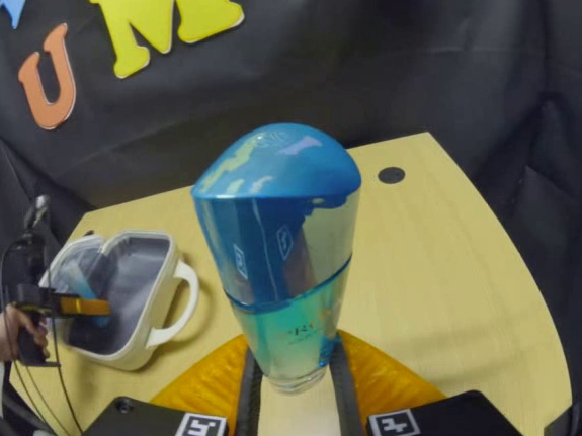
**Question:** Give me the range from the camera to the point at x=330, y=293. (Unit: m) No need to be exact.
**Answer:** ~0.09 m.

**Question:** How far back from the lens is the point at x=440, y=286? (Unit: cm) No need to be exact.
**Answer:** ~40 cm.

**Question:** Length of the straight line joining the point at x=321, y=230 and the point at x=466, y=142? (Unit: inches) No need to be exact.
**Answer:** ~33 in.

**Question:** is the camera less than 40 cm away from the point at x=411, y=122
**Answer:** No.

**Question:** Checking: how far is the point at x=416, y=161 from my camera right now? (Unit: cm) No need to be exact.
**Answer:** ~63 cm.

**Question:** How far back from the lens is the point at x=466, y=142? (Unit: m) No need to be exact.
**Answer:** ~0.74 m.

